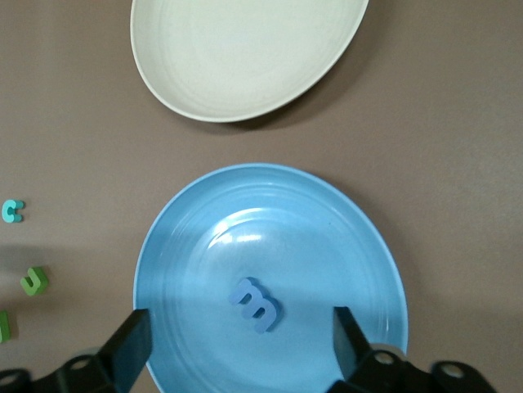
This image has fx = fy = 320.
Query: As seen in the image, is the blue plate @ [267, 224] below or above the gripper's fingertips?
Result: above
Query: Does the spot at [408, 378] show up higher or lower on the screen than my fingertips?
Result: lower
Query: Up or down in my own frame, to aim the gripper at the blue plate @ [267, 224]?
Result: up
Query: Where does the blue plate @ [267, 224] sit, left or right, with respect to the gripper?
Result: right
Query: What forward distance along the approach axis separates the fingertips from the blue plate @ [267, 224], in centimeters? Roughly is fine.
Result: about 8cm
